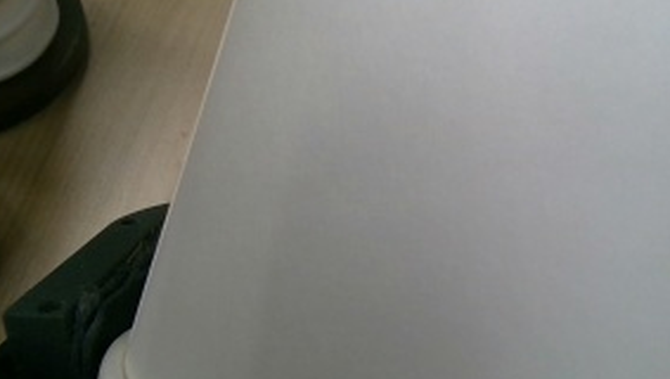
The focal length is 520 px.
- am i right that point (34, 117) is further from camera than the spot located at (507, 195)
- Yes.
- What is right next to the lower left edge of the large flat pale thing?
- A chunky dark part with small holes in it is next to that edge, along with a bit of something white and rounded.
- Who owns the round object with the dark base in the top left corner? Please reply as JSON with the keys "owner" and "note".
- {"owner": null, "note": "The photo can't show who owns it."}
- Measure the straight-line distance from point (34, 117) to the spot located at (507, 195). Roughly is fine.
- 8 inches.
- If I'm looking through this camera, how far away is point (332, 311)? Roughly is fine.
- 2 inches.
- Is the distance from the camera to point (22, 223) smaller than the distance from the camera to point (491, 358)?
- No.
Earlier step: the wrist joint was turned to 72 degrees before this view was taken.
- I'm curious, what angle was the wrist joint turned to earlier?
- The wrist joint was turned to 72 degrees.
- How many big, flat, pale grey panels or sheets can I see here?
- There is one big pale grey panel or sheet.
